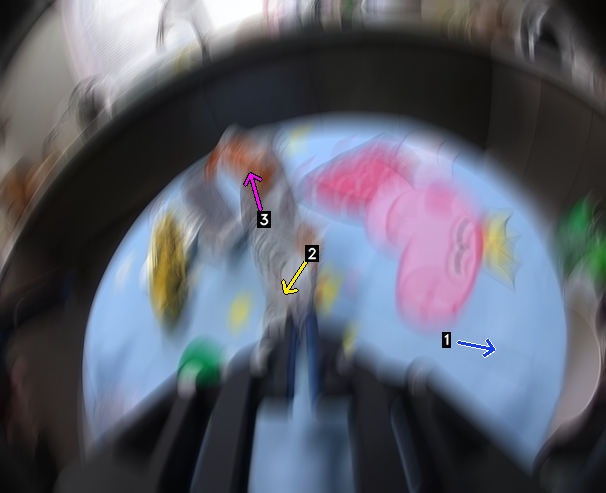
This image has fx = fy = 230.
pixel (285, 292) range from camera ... 13 cm
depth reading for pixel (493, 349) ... 10 cm
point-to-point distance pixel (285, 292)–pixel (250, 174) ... 7 cm
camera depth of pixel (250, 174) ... 13 cm
